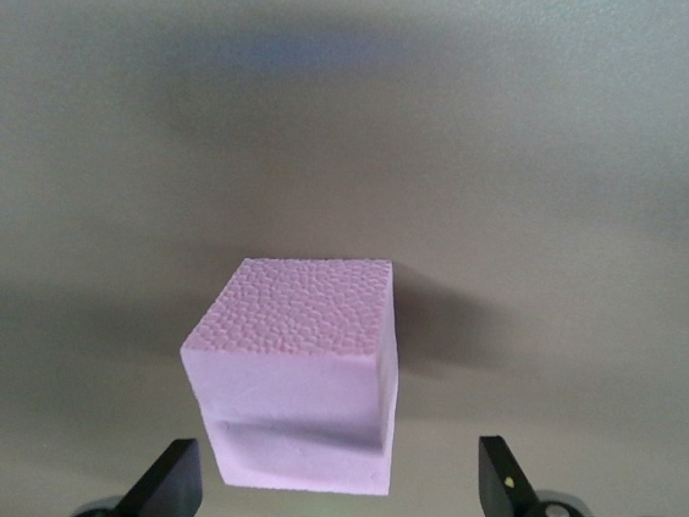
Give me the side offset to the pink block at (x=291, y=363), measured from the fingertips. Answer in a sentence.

The lateral shift required before the jaws line up with the pink block at (x=291, y=363) is 0.4in to the left.

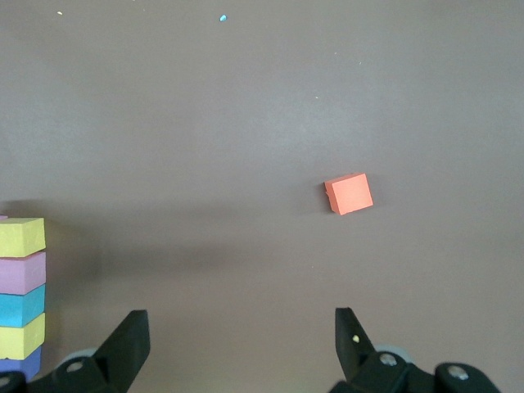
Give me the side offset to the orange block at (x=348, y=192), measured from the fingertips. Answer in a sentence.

The lateral shift required before the jaws line up with the orange block at (x=348, y=192) is 6.4in to the right.

